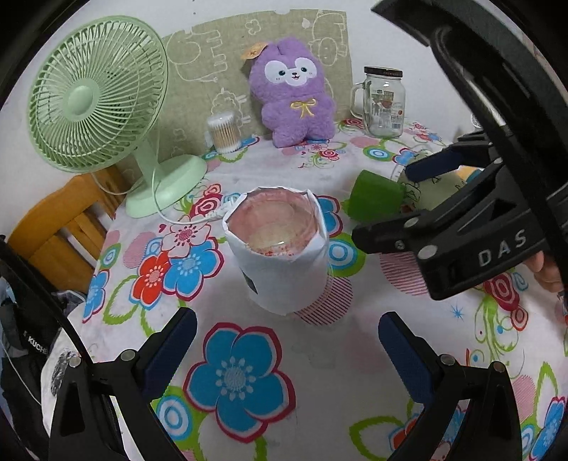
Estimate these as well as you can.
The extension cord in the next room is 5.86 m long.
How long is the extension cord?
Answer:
5.86 m long
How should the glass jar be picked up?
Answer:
Grip it gently but securely and keep it upright, since glass can break.
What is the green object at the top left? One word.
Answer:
Fan
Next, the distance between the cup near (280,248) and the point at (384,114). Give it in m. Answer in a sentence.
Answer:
It comes to 0.357 m.
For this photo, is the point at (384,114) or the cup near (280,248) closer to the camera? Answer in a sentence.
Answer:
That would be the cup near (280,248).
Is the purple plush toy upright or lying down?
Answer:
The purple plush toy is upright.
